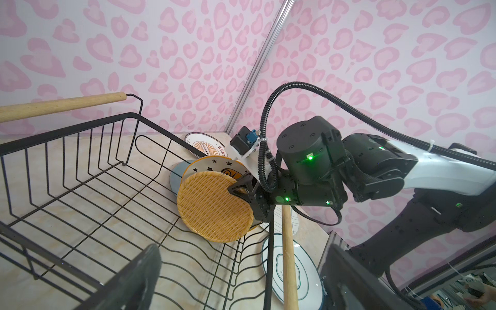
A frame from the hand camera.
Prompt: Would cropping away the left half of this picture keep the part of the dish rack at x=88, y=206 in view?
Response: No.

Prompt: Would a gripper starting at the right edge of the image have less or more risk of hitting the dish rack at x=88, y=206 than one at the left edge?
Response: Less.

